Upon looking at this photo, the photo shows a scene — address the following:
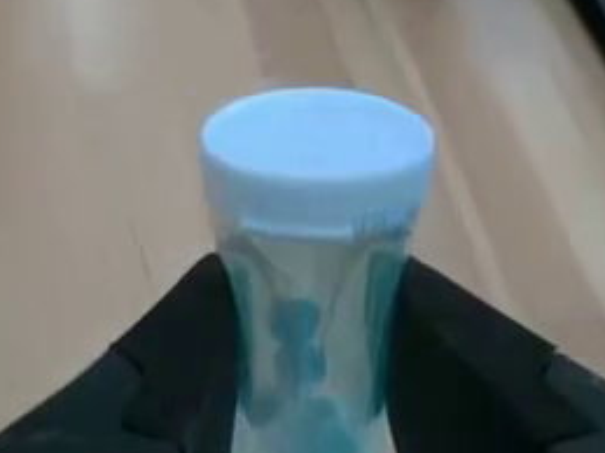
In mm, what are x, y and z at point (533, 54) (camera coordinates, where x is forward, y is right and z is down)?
(474, 142, -107)

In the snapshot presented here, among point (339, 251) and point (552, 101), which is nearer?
point (339, 251)

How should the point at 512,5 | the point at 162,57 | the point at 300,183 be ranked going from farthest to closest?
the point at 512,5, the point at 162,57, the point at 300,183

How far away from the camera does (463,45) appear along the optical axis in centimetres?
45.4

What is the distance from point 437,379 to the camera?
84mm

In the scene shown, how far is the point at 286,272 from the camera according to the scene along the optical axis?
0.084 m

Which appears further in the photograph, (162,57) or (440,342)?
(162,57)

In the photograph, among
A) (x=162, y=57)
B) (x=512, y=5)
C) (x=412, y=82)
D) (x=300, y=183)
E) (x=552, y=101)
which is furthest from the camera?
(x=512, y=5)

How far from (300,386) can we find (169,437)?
0.031 m

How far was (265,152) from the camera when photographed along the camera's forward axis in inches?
3.19

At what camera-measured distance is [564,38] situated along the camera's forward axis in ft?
1.631

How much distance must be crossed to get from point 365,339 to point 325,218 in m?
0.019

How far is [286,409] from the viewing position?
9.3cm

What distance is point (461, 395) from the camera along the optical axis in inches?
3.07

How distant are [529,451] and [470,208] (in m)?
0.322

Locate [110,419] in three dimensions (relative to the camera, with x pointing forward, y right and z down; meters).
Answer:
(0.064, -0.016, 0.016)

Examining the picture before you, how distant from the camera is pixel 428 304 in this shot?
0.093 metres

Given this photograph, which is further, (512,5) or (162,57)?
(512,5)

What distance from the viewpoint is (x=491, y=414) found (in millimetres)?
71

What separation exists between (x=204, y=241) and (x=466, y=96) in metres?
0.192

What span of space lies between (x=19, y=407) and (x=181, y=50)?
0.193 m

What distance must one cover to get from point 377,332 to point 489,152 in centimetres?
33.2

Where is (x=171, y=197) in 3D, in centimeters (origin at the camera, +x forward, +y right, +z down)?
(31.8, -5.6, -1.3)
